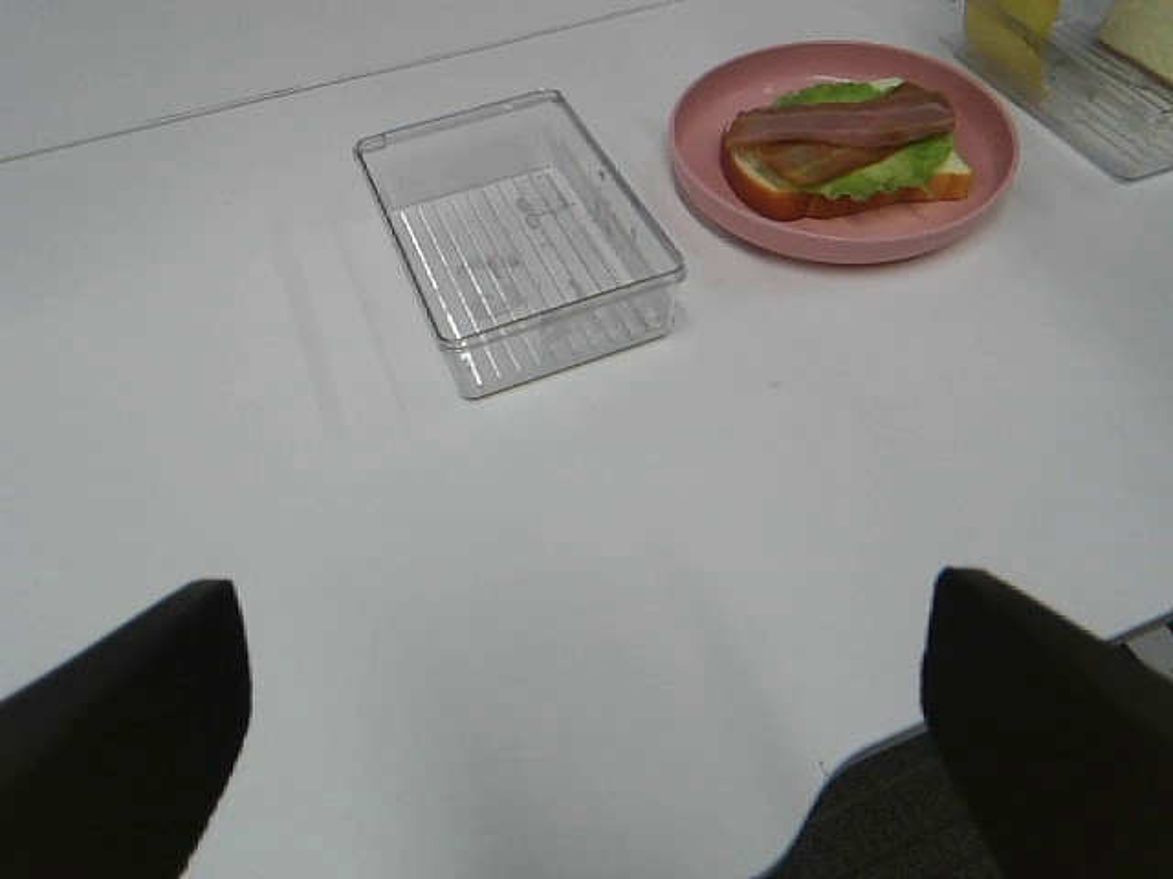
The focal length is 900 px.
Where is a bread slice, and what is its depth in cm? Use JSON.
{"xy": [756, 184], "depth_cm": 54.3}
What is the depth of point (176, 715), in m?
0.101
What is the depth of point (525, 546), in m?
0.411
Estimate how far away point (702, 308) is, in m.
0.507
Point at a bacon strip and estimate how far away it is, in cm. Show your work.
Position in the image: (902, 118)
Opposite edges: (728, 142), (951, 108)
Size in the image = √((951 - 728)² + (142 - 108)²) = 226 px
Real size ≈ 13.3 cm
Depth = focal length · real size / size in the image = 900 · 13.3 / 226 = 53.0 cm
